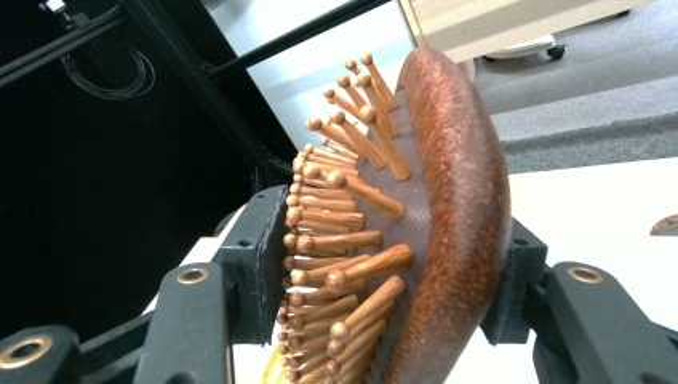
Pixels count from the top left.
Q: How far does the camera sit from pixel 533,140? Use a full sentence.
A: The camera is separated from pixel 533,140 by 4.1 feet.
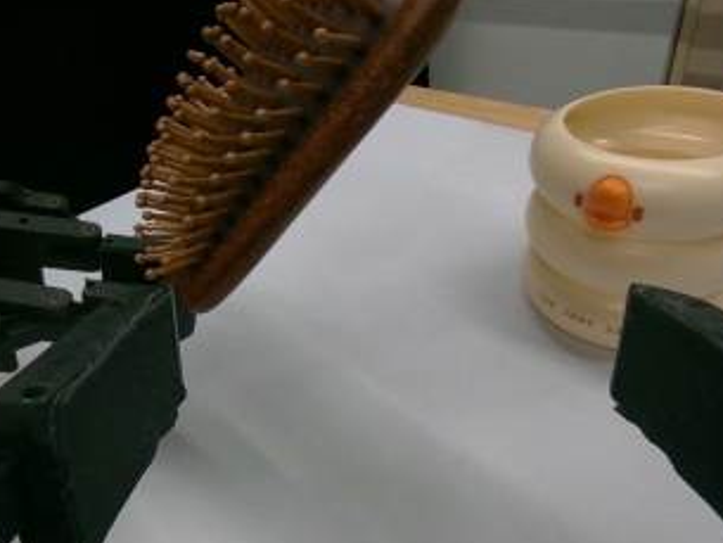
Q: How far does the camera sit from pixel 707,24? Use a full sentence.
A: The camera is separated from pixel 707,24 by 3.9 feet.
